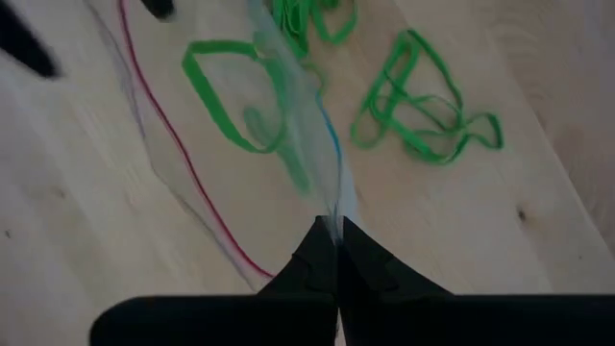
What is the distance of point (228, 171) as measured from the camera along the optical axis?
24.4 centimetres

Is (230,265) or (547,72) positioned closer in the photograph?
(547,72)

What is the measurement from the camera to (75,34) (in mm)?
248

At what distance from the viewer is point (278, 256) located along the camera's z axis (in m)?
0.247

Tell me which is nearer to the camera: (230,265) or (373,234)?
(373,234)

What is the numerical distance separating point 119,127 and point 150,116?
2.9cm

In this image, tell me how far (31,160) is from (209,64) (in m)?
0.186

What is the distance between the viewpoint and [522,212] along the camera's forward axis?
21.7cm

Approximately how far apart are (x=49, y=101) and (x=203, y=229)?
0.557 ft

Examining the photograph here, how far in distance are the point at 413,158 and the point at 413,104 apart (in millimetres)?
38

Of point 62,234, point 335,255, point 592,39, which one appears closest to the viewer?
point 335,255

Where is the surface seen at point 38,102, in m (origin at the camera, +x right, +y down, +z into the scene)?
(-0.229, -0.062, 0.261)

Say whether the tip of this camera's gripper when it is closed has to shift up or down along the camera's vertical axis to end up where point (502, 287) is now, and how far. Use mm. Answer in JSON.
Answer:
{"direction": "down", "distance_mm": 63}

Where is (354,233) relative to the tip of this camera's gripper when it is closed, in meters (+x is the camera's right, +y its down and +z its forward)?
(0.003, -0.003, -0.020)

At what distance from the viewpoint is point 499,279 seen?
22.4cm

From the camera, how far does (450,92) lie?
8.42 inches

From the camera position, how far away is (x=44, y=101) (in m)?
0.260

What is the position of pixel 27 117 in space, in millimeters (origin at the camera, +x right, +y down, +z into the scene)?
(-242, -50, 264)

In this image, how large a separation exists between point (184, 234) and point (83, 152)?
112mm

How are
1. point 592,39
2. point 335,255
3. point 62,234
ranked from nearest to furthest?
1. point 335,255
2. point 592,39
3. point 62,234

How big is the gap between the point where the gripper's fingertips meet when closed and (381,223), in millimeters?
131

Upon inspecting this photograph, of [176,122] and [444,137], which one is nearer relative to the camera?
[444,137]

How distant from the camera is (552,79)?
20.4 cm

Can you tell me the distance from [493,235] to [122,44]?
317 millimetres

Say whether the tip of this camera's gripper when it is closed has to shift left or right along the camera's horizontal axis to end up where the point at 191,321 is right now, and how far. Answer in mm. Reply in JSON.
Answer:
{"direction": "left", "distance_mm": 24}

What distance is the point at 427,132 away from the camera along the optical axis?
0.216 meters

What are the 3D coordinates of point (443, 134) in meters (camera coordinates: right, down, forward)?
(0.092, -0.029, 0.214)
